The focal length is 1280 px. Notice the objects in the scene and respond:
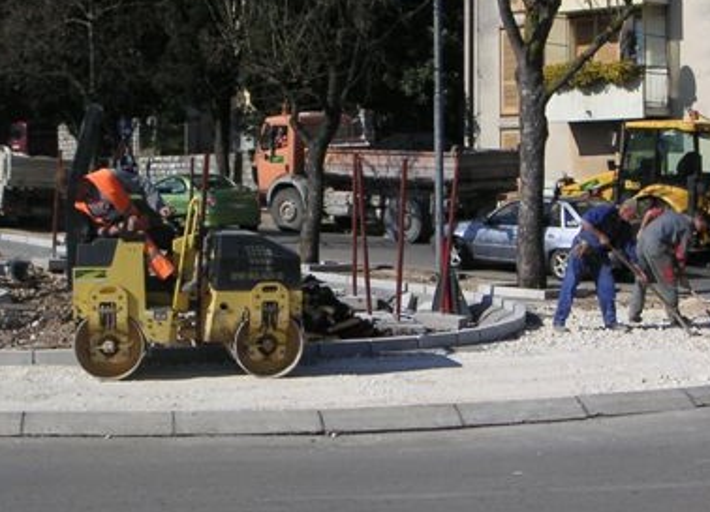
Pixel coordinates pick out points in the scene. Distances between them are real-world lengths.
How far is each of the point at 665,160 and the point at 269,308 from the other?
52.8 feet

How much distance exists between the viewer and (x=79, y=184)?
12179 millimetres

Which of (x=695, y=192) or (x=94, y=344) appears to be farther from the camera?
(x=695, y=192)

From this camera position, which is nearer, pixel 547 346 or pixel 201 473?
pixel 201 473

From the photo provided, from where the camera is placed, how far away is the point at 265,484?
26.1 feet

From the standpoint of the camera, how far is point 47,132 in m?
47.2

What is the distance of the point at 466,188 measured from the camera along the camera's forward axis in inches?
1068

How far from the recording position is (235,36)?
2579 centimetres

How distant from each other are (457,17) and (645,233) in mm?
29226

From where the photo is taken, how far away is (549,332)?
1405 cm

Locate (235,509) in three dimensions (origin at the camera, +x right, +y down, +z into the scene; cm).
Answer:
(-69, 146, 737)

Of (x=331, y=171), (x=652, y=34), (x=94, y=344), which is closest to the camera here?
(x=94, y=344)

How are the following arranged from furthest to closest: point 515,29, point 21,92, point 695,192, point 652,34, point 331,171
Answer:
point 21,92
point 652,34
point 331,171
point 695,192
point 515,29

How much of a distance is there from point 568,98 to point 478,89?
4.03 metres

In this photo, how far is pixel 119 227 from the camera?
11.2 m

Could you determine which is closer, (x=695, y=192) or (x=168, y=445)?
(x=168, y=445)

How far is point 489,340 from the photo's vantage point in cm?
1339

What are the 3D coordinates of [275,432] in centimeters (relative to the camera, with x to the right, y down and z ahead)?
(-59, 131, 947)

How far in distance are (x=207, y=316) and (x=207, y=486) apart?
308 centimetres

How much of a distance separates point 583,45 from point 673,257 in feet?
77.5

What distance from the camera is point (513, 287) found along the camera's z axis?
1780cm

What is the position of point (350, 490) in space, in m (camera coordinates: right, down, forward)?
(-0.03, 1.44, 7.83)

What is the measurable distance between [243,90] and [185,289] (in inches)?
1053
